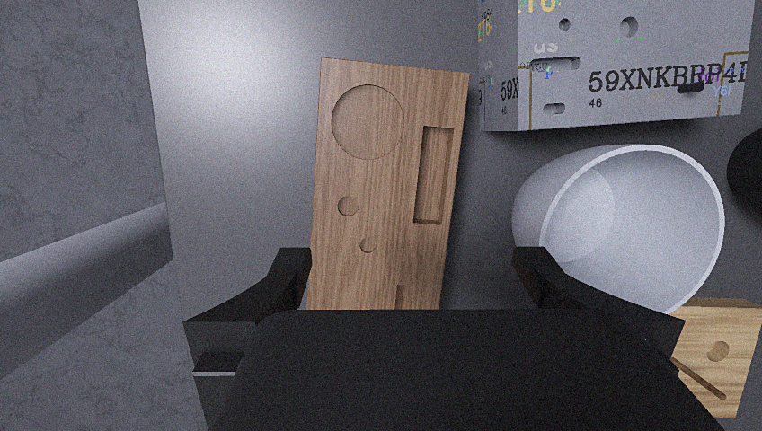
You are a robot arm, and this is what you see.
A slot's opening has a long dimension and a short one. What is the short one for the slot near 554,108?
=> 6 millimetres
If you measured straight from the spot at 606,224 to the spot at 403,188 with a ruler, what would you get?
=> 168 millimetres
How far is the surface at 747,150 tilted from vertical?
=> 20 deg
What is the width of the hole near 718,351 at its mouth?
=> 18 millimetres
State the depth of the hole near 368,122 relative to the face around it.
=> 4 millimetres
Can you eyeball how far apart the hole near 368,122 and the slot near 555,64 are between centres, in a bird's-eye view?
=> 103 millimetres
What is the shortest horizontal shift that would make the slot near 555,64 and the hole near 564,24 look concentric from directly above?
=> 20 millimetres
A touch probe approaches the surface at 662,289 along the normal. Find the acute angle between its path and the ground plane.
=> 3 deg
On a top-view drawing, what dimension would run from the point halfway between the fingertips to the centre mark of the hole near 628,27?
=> 156 millimetres
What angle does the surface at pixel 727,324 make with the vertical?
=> 90 deg
